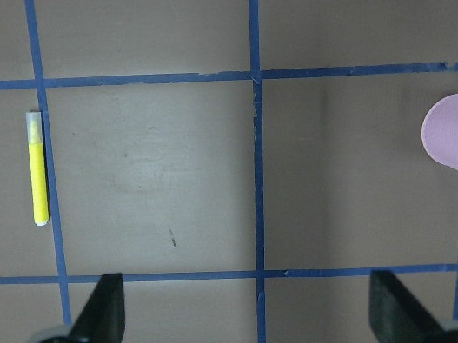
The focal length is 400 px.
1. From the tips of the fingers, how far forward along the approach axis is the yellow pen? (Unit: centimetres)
Roughly 29.7 centimeters.
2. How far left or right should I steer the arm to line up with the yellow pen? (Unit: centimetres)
Just about 21.4 centimeters left.
